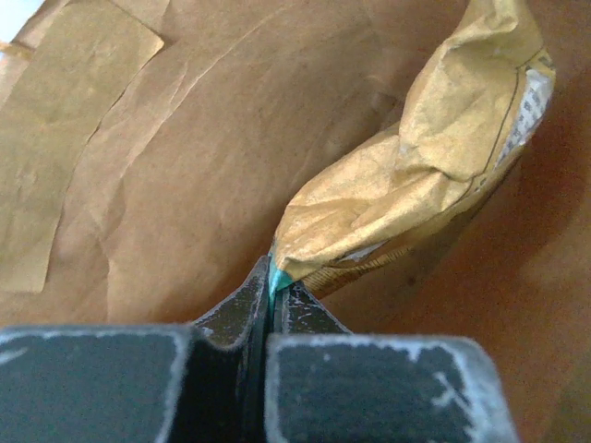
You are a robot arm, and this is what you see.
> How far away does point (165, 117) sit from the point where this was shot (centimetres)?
Roughly 18.5 centimetres from the viewpoint.
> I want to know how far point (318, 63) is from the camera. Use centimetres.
18.9 centimetres, roughly.
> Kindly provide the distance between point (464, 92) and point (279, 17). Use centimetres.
Approximately 11.3 centimetres.
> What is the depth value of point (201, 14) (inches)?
It's roughly 6.9 inches from the lens.
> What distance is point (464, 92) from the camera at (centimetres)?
Depth: 10.7 centimetres.
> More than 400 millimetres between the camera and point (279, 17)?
no
